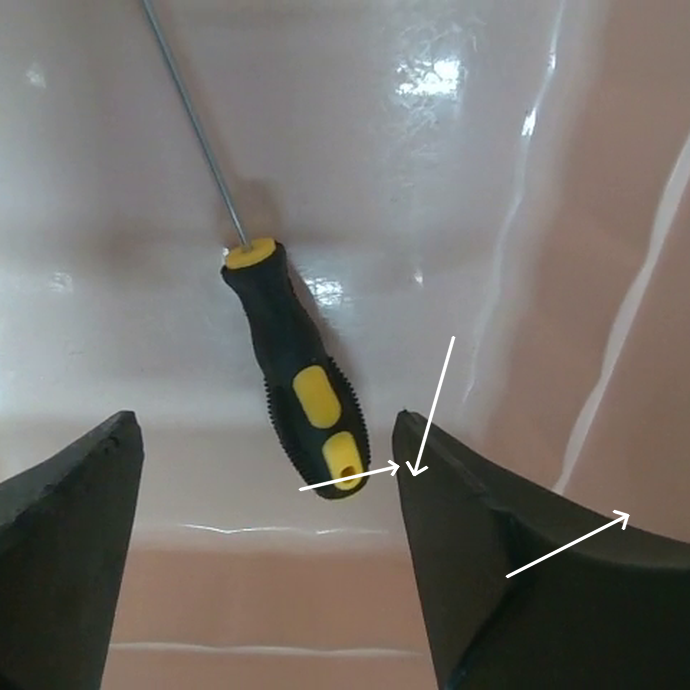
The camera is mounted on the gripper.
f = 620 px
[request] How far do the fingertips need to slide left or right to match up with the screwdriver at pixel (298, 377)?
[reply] right 0.8 cm
